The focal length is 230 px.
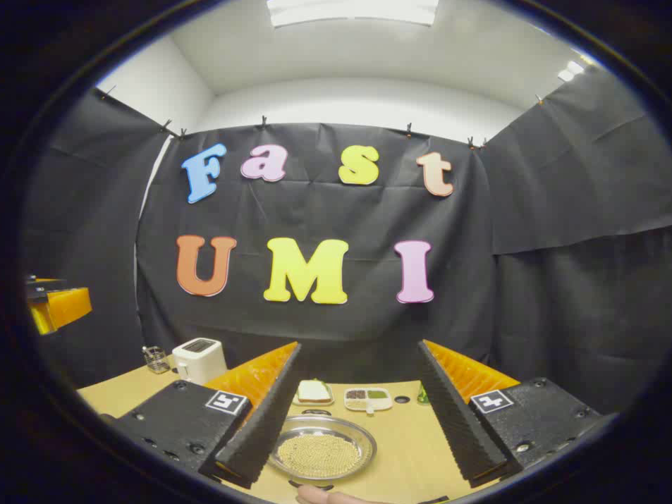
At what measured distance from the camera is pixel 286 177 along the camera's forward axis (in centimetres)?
105.1

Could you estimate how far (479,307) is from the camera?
34.33 inches

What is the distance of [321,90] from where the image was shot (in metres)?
1.512

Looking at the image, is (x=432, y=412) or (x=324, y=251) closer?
(x=432, y=412)

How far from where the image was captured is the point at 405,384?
28.08 inches

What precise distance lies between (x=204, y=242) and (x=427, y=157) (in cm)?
122.3

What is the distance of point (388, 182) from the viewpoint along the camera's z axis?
3.422 ft

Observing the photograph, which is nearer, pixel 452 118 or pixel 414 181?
pixel 414 181

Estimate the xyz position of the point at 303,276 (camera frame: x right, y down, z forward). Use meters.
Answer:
(-0.139, 0.119, 0.959)

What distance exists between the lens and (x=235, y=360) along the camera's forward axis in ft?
2.810

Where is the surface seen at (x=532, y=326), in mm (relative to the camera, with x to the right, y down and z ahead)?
(753, 328, 585)

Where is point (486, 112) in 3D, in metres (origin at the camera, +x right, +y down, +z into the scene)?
(1.449, -1.626, 1.476)

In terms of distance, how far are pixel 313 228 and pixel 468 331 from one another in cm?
90.1

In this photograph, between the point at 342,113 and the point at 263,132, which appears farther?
the point at 342,113

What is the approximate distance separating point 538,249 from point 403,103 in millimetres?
1675

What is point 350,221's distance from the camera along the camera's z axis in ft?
3.304

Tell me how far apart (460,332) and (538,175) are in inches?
34.38

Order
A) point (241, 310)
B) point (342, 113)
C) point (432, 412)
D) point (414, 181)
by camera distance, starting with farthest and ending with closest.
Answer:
point (342, 113) → point (414, 181) → point (241, 310) → point (432, 412)

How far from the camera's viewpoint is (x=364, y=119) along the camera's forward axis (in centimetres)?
141.0

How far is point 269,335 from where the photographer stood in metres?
0.896

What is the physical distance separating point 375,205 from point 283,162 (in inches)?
20.98

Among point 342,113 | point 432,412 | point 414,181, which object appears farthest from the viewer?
point 342,113

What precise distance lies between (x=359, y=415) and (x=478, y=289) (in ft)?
2.618
